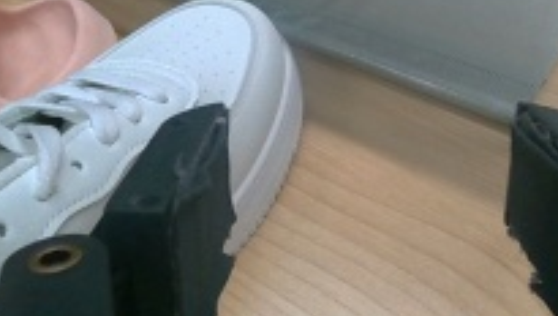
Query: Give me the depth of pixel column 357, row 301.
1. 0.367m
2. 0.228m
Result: 2
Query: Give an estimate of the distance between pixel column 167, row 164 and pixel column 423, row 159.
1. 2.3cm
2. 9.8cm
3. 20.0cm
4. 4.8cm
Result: 3
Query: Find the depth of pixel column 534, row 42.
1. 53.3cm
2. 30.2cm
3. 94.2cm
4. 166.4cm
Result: 2
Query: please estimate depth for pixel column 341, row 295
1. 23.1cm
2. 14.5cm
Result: 1
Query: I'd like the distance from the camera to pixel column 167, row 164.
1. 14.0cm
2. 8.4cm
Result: 2
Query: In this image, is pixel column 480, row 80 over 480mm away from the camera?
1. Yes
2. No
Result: 2
